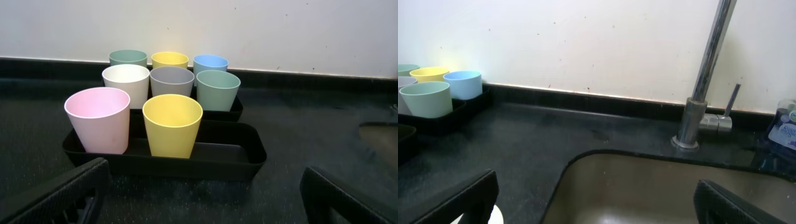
Input: Does the faucet at 706,75 lie left or right of the jaws?
Output: Right.
Input: How far should I advance the hand so its fingertips are level with the faucet at 706,75?
Output: Roughly 270 mm.
